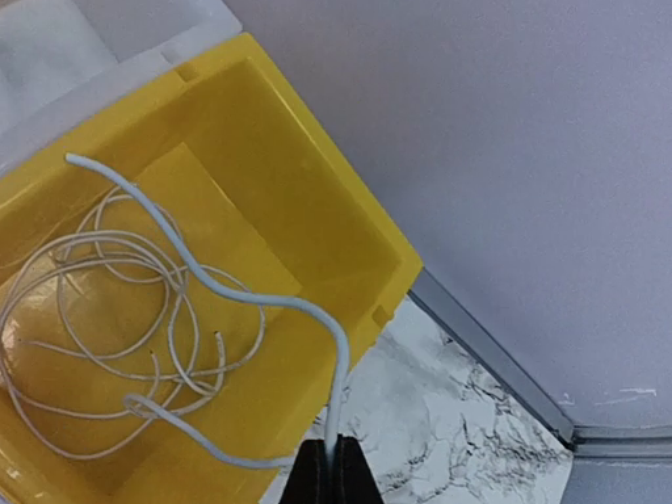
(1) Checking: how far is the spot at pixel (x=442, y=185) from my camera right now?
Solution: approx. 0.246 m
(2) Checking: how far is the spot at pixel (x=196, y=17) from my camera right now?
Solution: approx. 0.150 m
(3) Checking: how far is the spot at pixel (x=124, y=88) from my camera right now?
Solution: approx. 0.125 m
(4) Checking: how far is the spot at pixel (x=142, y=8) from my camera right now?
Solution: approx. 0.164 m
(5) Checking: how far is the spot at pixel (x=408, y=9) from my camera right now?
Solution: approx. 0.172 m
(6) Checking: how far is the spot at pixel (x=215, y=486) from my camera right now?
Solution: approx. 0.131 m
